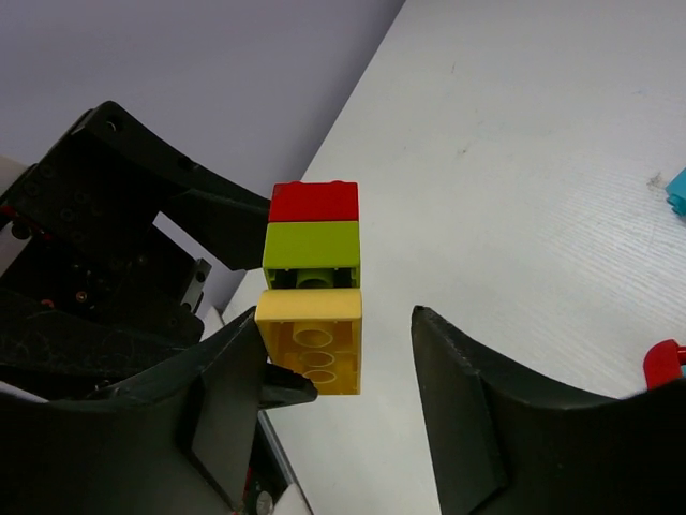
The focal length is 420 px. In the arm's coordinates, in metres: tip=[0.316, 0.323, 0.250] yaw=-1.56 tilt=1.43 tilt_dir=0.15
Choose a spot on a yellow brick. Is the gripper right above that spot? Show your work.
Yellow brick: at (311, 343)
Spot straight below the gripper: (339, 314)
Offset right in the picture: about 0.000 m
Offset up in the picture: about -0.014 m
Picture right, in the arm's axes = (cos(yaw), sin(yaw)) = (cos(-1.56), sin(-1.56)) = (0.011, -1.000)
Picture up, in the arm's axes = (-sin(yaw), cos(yaw)) = (1.000, 0.011)
Move = offset right * picture right + offset up * picture up = 0.000 * (0.011, -1.000) + (-0.014) * (1.000, 0.011) = (-0.014, 0.000) m
Goal = tip + move = (0.316, 0.323) + (-0.014, 0.000) = (0.302, 0.323) m
Length of the move = sqrt((-0.014)^2 + 0.000^2) = 0.014 m
Lined up (within 0.02 m)? 0.014 < 0.02, so yes
